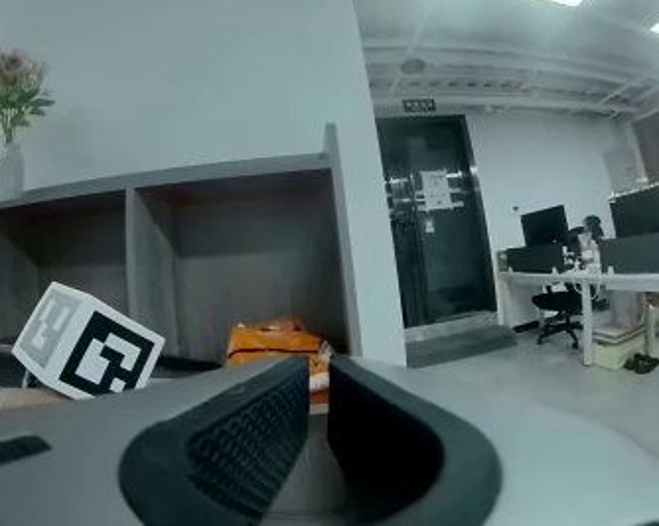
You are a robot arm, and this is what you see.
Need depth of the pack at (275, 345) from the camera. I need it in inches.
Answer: 14.1 in
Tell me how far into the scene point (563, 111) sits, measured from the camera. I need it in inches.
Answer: 129.6 in
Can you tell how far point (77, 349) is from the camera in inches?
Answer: 6.2 in
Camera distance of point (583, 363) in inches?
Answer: 85.1 in
